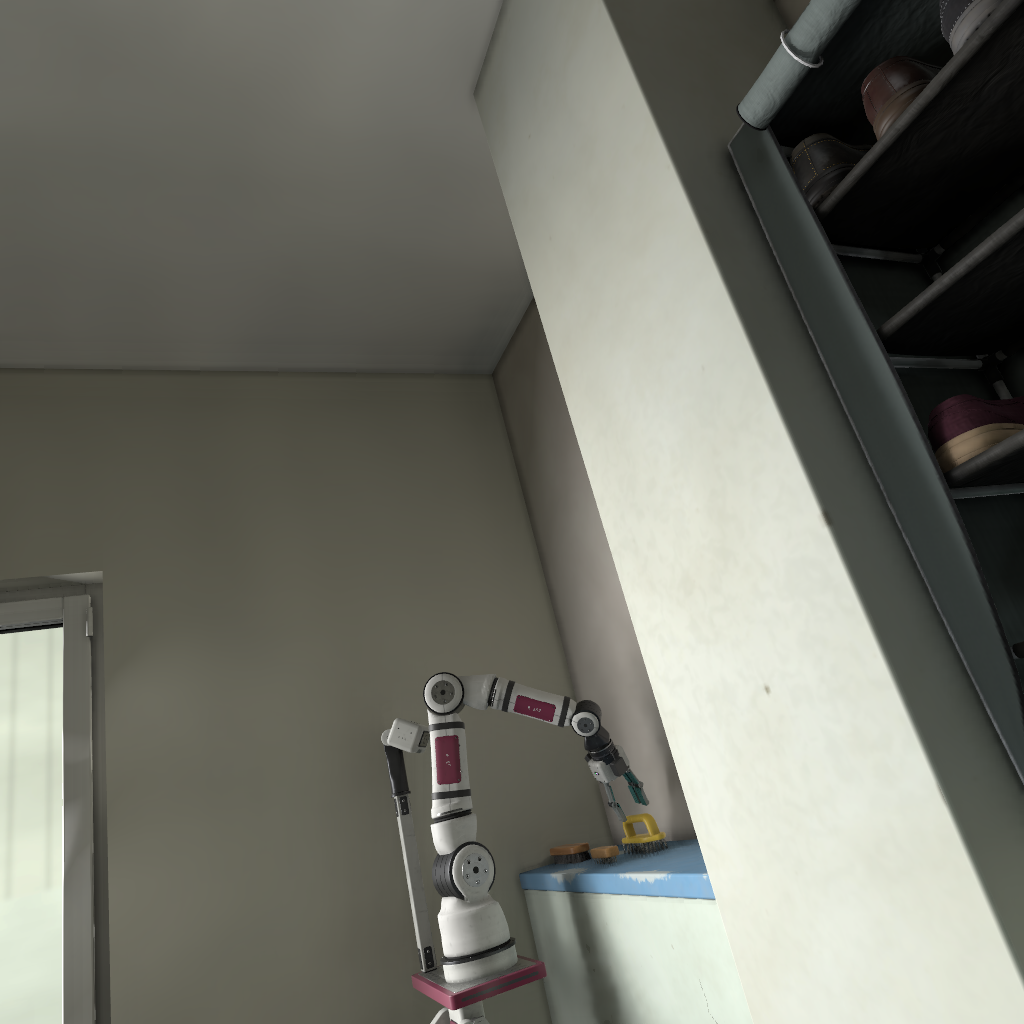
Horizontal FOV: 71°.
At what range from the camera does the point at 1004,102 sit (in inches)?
31.81

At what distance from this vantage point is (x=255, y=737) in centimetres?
186.0

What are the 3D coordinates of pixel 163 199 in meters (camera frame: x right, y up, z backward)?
(-0.814, 0.730, -1.666)

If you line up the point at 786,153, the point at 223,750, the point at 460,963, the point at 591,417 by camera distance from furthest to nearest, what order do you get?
the point at 223,750, the point at 460,963, the point at 591,417, the point at 786,153

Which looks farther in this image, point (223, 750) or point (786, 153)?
point (223, 750)

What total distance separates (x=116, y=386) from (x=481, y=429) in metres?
1.152

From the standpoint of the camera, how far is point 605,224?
1144 millimetres

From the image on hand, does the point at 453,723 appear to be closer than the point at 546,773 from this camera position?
Yes

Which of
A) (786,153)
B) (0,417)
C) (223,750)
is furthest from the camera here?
(0,417)

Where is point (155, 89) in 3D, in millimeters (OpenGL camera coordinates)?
(-717, 849, -1433)

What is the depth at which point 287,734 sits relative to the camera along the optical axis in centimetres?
188.9

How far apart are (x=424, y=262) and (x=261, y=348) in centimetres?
59.7

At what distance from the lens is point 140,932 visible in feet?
5.277

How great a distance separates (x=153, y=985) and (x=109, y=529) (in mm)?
1114

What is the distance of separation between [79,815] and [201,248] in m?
1.428

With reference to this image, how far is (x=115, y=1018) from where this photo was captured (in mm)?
1532

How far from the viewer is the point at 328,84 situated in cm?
150.5

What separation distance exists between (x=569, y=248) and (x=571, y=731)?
145.4 cm

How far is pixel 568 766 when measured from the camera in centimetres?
211.5

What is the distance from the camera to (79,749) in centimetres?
177.0

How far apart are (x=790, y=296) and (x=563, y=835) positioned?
1.635 m

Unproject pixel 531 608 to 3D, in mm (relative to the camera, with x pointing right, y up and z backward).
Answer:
(63, -311, -2298)

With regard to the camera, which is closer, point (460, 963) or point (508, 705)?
point (460, 963)
